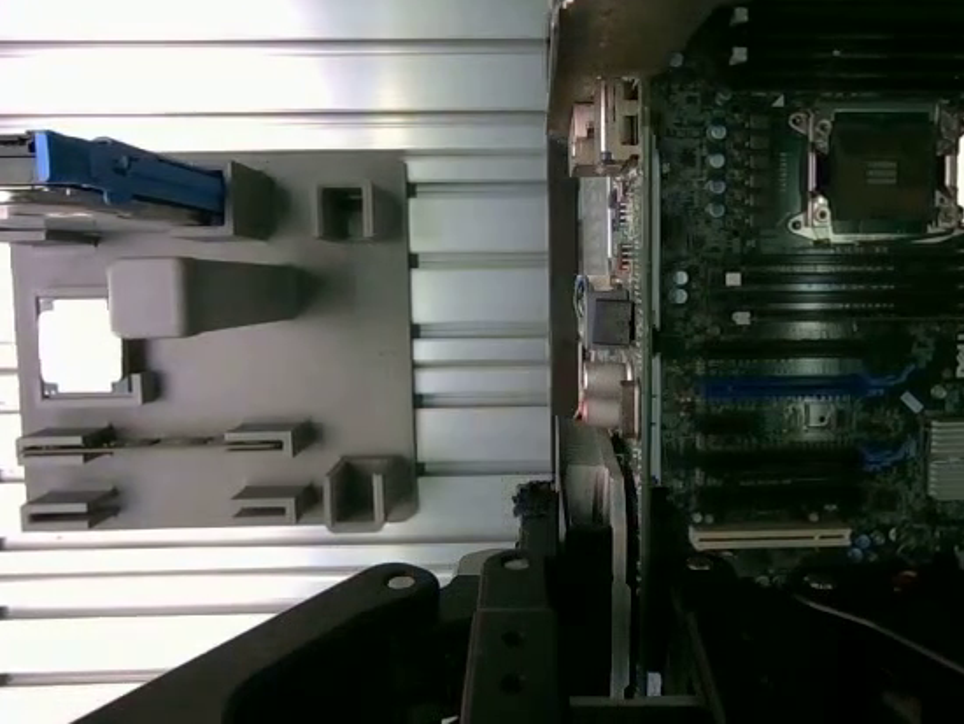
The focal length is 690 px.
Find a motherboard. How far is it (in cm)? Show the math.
Pixel: (882, 381)
Opposite edges: (874, 9), (874, 560)
Span in the image = 560 − 9 = 551 px
Actual span ≈ 30.2 cm
Depth = focal length × actual span ÷ span in the image = 690 × 30.2 ÷ 551 = 37.8 cm
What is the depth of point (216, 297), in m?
0.27
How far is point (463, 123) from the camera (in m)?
0.39
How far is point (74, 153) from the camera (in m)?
0.23
